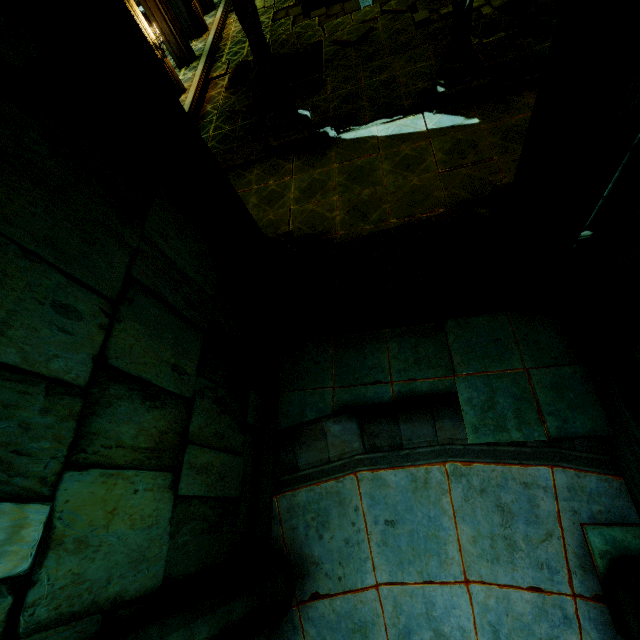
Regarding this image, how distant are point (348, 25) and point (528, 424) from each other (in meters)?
16.0

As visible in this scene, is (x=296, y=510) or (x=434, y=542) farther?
(x=296, y=510)

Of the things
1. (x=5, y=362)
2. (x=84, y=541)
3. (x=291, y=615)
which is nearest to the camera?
(x=5, y=362)

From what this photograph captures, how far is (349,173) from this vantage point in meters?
7.54

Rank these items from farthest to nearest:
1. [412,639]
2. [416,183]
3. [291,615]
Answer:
[416,183], [291,615], [412,639]

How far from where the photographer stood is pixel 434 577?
3201 mm

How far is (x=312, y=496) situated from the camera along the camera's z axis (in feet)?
12.7

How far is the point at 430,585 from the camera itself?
10.4 feet

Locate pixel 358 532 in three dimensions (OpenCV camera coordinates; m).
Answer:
(0.43, 2.36, 3.56)

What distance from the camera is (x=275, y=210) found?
7.69 metres

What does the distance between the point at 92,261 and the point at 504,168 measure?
23.3 feet

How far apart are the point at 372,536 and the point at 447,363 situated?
2.20 m

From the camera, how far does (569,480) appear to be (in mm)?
3248

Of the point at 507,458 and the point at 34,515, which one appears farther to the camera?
the point at 507,458

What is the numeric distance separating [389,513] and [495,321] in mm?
2674

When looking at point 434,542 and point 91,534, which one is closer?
point 91,534

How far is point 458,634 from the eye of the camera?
2969 millimetres

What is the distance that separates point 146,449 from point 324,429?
7.43 feet

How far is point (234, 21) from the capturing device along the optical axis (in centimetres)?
1686

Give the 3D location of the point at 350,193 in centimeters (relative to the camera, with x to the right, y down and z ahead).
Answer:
(69, -285, 722)

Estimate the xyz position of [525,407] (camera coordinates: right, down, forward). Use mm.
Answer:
(2340, 997, 3645)

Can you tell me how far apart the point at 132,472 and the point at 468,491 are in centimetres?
325

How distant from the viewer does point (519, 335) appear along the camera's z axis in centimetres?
400
